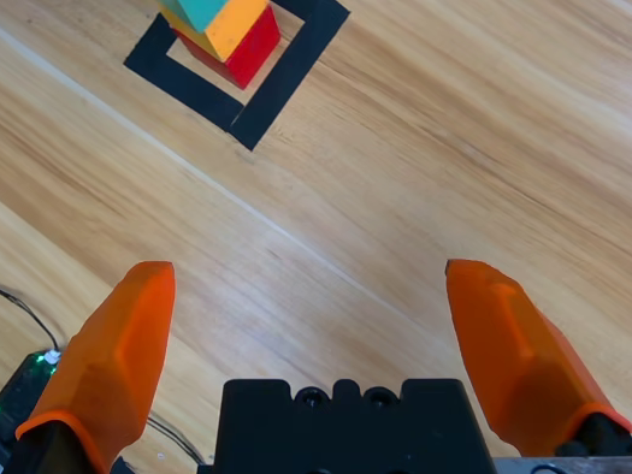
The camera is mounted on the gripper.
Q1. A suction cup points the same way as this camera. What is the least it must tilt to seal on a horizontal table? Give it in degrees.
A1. About 5 degrees

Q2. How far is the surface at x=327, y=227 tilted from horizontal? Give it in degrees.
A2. About 0 degrees

